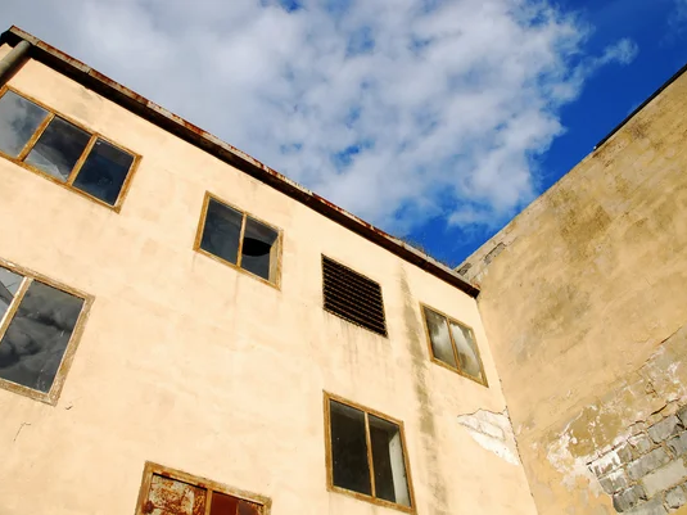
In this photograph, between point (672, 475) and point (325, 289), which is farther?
point (325, 289)

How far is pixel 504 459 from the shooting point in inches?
341

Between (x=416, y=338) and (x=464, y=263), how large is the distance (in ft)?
11.1

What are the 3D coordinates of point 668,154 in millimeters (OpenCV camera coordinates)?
(4956, -1567, 8724)

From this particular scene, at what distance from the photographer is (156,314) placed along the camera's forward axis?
6541 millimetres

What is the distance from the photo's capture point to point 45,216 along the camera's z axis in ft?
21.3

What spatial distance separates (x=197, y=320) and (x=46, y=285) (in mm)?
1650

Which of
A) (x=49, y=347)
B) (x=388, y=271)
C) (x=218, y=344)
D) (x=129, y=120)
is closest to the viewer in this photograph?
(x=49, y=347)

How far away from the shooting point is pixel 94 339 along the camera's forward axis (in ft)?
19.3

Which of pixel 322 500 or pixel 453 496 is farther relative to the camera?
pixel 453 496

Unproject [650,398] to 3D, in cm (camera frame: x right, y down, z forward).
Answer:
(406, 187, 756)

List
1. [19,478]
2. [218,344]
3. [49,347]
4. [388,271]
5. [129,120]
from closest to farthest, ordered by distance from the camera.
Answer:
[19,478], [49,347], [218,344], [129,120], [388,271]

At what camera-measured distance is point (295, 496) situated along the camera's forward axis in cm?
622

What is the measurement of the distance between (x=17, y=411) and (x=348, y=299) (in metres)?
5.01

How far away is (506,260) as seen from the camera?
36.5 feet

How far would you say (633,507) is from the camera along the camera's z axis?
7.21 m

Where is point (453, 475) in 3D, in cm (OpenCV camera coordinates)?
(151, 297, 782)

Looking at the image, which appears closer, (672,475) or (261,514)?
(261,514)

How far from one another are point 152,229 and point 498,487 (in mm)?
5975

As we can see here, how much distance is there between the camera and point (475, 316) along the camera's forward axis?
36.4 ft

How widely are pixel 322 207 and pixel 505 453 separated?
4977mm

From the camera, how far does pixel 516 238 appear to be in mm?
11037

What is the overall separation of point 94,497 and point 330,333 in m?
3.96
